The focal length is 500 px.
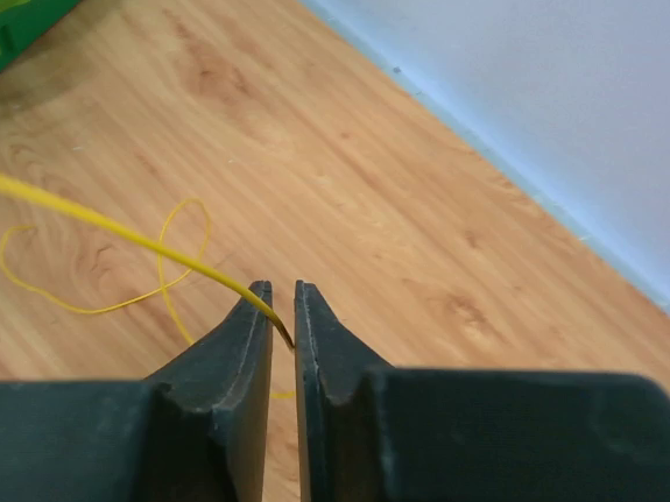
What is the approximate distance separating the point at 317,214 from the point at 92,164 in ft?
0.62

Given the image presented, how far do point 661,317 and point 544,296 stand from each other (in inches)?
4.64

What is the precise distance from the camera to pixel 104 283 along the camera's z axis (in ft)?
1.14

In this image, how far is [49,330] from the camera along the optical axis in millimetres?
322

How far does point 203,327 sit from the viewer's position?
356 millimetres

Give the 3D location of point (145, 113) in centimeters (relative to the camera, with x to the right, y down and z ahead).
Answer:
(-16.6, -12.0, 41.8)

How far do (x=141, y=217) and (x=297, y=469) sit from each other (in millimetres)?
218

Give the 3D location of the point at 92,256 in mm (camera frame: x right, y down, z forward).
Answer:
(-179, 4, 353)

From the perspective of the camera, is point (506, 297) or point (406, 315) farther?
point (506, 297)

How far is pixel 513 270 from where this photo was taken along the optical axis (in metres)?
0.46

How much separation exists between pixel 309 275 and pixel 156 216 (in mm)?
129

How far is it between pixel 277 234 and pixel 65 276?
163 millimetres

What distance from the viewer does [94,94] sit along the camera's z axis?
412 millimetres

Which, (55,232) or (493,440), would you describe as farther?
(55,232)

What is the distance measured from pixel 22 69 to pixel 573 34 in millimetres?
465

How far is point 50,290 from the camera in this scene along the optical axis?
0.33 meters

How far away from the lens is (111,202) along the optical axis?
37.5 centimetres

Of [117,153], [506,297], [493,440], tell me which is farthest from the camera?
[506,297]

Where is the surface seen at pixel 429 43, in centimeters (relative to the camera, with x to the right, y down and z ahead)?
(9.4, -20.9, 50.8)

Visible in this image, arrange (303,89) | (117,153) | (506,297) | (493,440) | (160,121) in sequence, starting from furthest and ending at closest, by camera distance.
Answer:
(303,89), (506,297), (160,121), (117,153), (493,440)

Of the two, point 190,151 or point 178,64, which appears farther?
point 178,64

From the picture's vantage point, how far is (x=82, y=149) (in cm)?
38.6

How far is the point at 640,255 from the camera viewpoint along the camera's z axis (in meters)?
0.51
